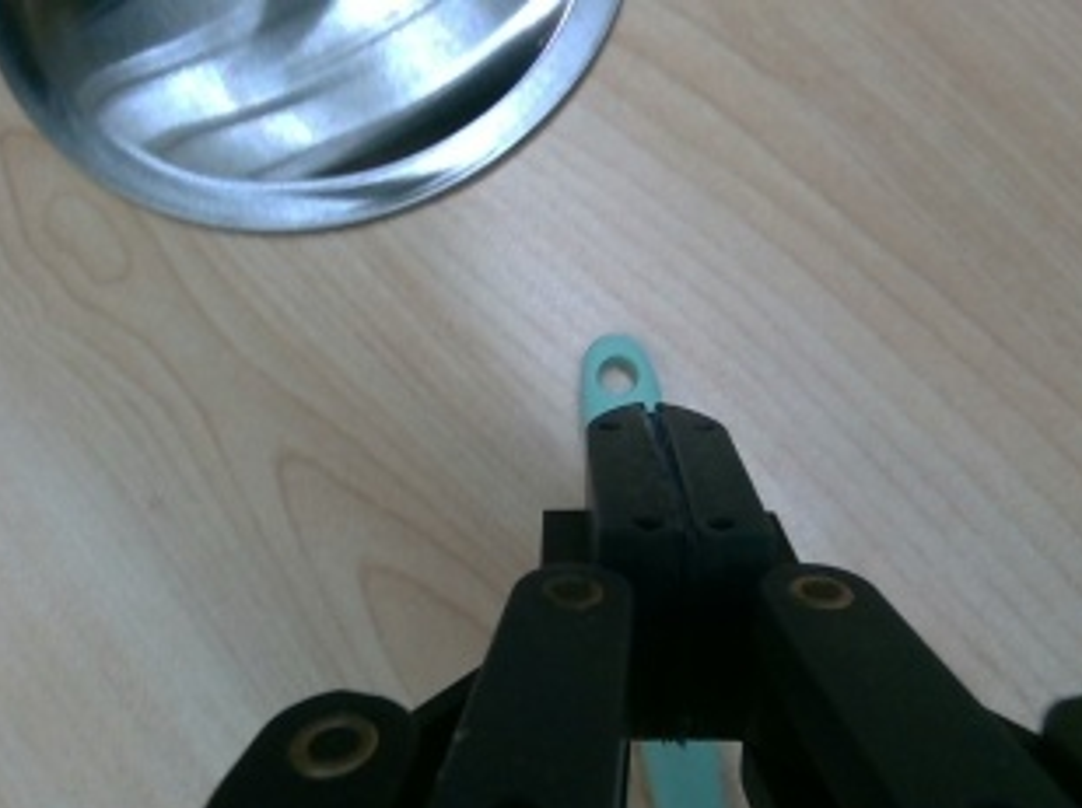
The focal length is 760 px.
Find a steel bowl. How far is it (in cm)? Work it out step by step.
Location: (302, 110)
Edge pixels: (29, 117), (548, 117)
Size in pixels = 548 − 29 = 519 px
Physical size ≈ 11.1 cm
Distance from the camera = focal length × physical size ÷ size in pixels = 760 × 11.1 ÷ 519 = 16.3 cm
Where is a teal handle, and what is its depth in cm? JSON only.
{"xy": [621, 379], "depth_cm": 15.4}
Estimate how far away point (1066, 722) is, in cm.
5.6
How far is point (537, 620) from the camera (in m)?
0.07
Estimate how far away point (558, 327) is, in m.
0.15
